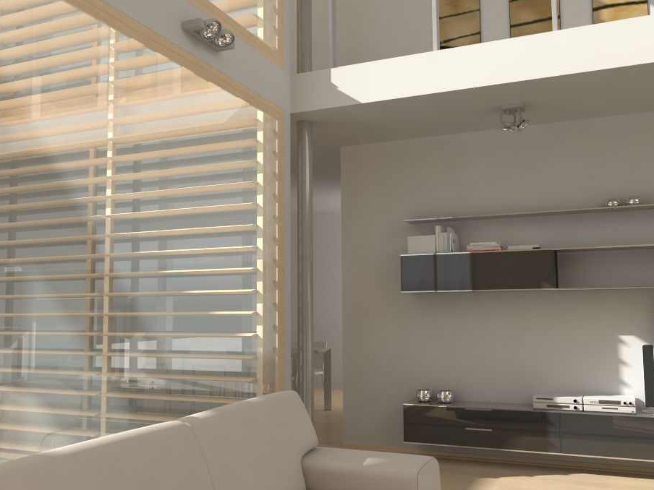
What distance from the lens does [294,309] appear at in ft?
33.4

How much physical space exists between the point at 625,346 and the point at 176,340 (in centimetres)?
333

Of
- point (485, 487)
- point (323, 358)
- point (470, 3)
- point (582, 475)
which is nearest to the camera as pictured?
point (485, 487)

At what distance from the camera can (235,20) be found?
420 cm

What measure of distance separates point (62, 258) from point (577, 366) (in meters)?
3.83

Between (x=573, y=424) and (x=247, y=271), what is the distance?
2595mm

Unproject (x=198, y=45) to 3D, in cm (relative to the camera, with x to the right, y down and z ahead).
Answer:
(-76, -117, 380)

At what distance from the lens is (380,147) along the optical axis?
572 centimetres

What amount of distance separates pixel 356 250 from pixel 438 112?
4.90 feet

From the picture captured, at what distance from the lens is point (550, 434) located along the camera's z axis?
466 centimetres

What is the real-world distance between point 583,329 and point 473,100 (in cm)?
196

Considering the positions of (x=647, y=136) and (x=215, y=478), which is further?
(x=647, y=136)

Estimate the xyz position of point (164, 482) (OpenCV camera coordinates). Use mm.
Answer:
(-504, 737, 1995)

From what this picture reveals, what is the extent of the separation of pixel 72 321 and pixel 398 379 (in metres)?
3.26

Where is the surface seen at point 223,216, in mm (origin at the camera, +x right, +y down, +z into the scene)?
(-635, -176, 3969)

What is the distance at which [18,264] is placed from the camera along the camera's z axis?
2588 millimetres

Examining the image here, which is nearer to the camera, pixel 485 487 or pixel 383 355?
pixel 485 487

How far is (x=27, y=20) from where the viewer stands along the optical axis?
269 centimetres

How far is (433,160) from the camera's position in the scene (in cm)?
552

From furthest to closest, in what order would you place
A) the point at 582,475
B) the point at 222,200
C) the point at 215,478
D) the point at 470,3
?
1. the point at 470,3
2. the point at 582,475
3. the point at 222,200
4. the point at 215,478

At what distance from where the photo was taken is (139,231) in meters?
3.25

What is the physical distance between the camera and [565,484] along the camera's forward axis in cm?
438

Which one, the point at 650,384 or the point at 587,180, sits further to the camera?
the point at 587,180
